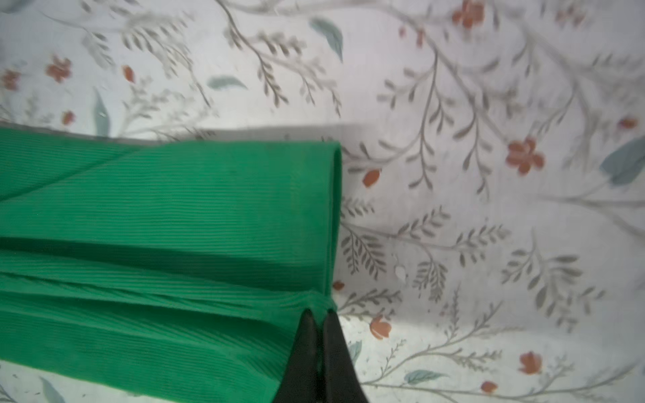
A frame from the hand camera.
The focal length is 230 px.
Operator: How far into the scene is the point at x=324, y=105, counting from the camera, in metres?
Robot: 0.127
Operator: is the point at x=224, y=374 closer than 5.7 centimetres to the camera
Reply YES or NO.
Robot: NO
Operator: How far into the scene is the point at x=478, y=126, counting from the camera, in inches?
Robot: 4.7
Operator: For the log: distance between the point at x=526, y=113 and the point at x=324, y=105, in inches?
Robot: 4.2
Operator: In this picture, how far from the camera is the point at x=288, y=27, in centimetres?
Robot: 12.7
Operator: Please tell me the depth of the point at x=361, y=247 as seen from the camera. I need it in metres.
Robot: 0.128
